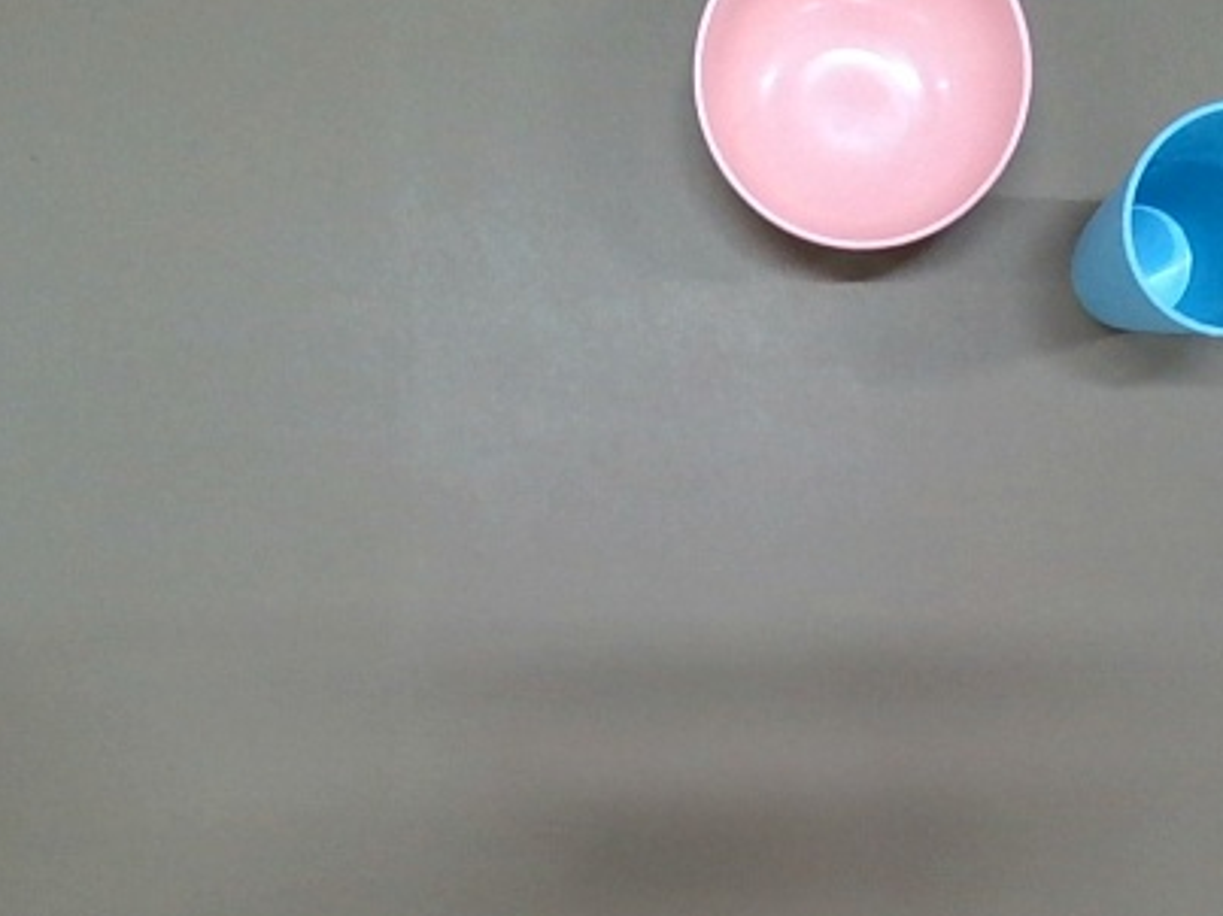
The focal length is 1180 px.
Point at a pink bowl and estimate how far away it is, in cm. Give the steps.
Location: (863, 37)
Edge pixels: (696, 71), (1030, 71)
Span in the image = 1030 − 696 = 334 px
Physical span ≈ 13.5 cm
Depth = focal length × physical span ÷ span in the image = 1180 × 13.5 ÷ 334 = 47.7 cm
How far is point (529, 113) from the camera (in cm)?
51.7
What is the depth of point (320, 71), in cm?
51.3
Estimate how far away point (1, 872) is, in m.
0.560
